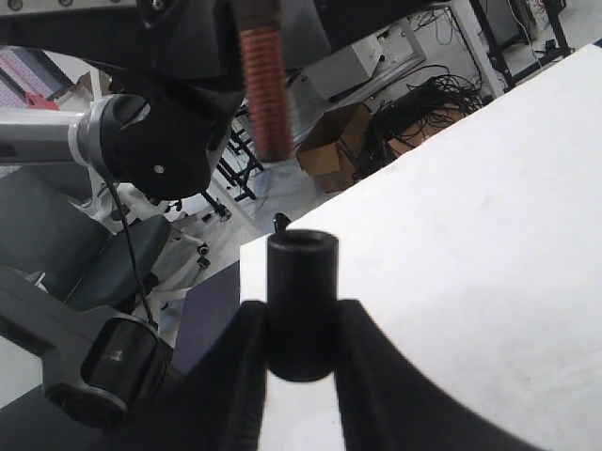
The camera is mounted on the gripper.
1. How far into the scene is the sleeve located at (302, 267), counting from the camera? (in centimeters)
10
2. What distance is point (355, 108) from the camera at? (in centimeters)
223
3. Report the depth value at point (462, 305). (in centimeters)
44
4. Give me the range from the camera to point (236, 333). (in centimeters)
10
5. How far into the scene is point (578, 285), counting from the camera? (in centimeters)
39
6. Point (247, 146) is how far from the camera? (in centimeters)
328
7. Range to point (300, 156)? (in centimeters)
219
